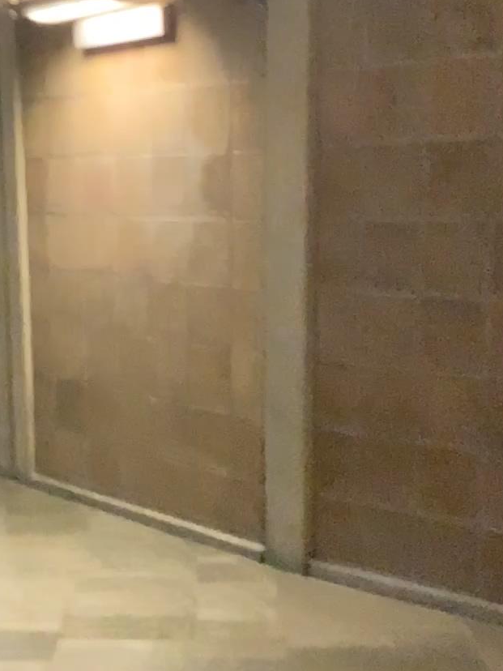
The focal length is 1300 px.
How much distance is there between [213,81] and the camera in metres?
5.03

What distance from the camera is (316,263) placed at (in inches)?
186

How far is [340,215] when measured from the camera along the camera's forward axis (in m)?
4.63

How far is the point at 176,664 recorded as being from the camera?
3.93 meters

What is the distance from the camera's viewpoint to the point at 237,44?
493 centimetres

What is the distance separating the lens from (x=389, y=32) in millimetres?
4436

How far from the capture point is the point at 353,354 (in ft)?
15.3

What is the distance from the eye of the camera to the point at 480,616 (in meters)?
4.37

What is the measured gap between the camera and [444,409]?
4.44 meters
